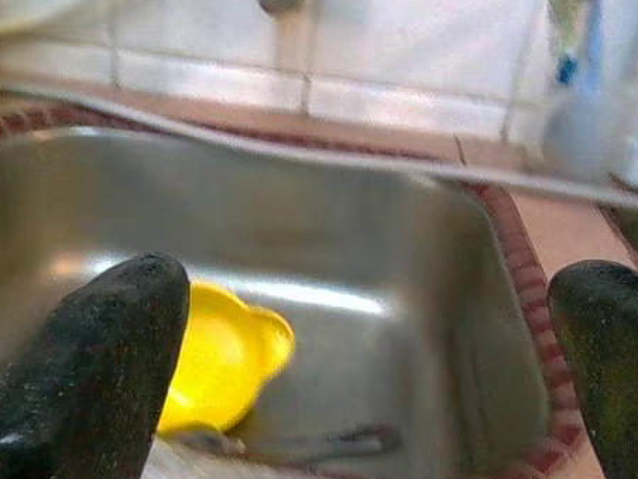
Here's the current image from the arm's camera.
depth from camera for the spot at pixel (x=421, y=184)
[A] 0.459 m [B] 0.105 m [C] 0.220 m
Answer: A
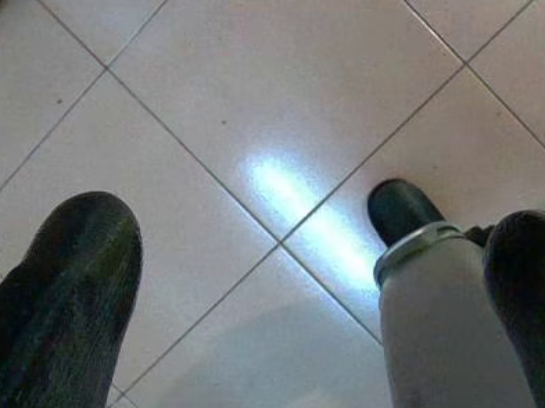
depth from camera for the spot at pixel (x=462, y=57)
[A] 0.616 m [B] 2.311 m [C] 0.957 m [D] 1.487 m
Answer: A
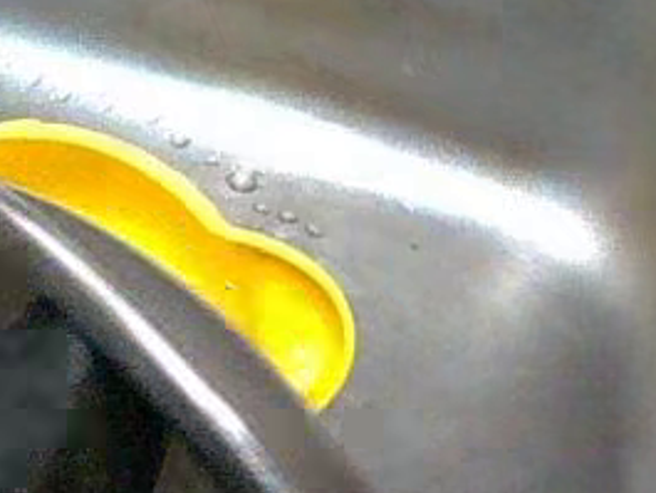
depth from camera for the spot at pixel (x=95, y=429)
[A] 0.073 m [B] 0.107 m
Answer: A
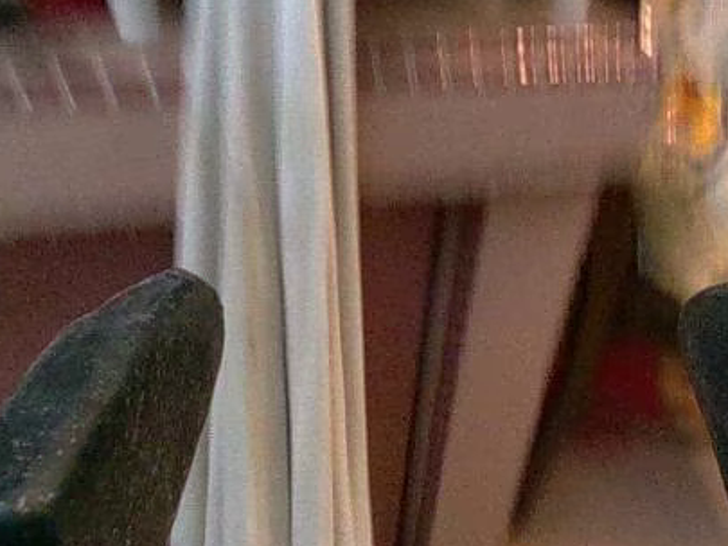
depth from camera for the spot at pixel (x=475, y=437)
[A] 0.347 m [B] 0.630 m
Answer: B
